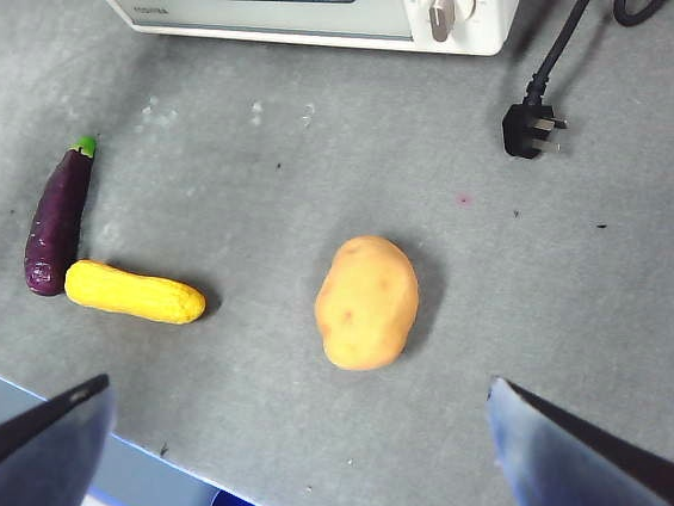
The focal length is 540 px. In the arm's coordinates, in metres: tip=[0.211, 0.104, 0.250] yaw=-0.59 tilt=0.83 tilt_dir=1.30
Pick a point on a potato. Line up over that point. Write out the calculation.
Potato: at (365, 302)
Where the gripper would land: (421, 470)
Error right in the image ≈ -0.020 m
Error up in the image ≈ 0.094 m
Image right, in the arm's axes = (cos(yaw), sin(yaw)) = (cos(-0.59), sin(-0.59)) = (0.831, -0.556)
Image up, in the arm's axes = (-sin(yaw), cos(yaw)) = (0.556, 0.831)
Move = error right × image right + error up × image up = -0.020 × (0.831, -0.556) + 0.094 × (0.556, 0.831) = (0.036, 0.089) m
New position = tip + move = (0.211, 0.104) + (0.036, 0.089) = (0.247, 0.193) m
Distance to move = √(0.036² + 0.089²) = 0.096 m
Lined up before the move (within 0.02 m)? 0.096 ≥ 0.02, so no
